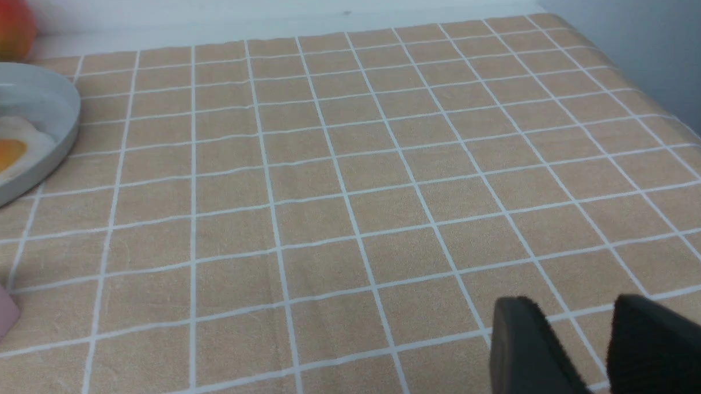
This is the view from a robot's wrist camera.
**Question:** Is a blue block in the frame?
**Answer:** No.

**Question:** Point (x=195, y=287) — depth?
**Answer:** 11 inches.

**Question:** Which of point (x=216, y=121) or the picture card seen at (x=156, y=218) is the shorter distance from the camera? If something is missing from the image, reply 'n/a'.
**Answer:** n/a

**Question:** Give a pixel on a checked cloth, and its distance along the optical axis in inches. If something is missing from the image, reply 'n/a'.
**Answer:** (x=330, y=195), 13 inches

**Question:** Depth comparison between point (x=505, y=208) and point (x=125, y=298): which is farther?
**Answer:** Point (x=505, y=208).

